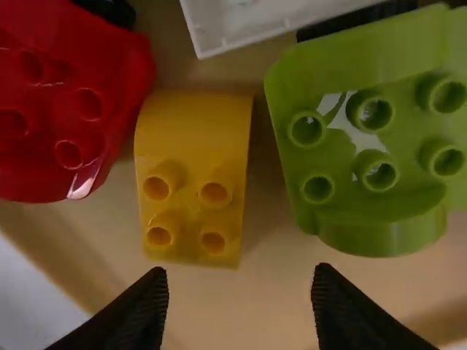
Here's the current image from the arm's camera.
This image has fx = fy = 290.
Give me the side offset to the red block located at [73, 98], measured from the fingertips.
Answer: left: 1.6 inches
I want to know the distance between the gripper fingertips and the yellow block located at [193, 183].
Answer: 1.5 inches
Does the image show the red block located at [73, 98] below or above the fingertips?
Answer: above
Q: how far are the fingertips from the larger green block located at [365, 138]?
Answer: 2.3 inches
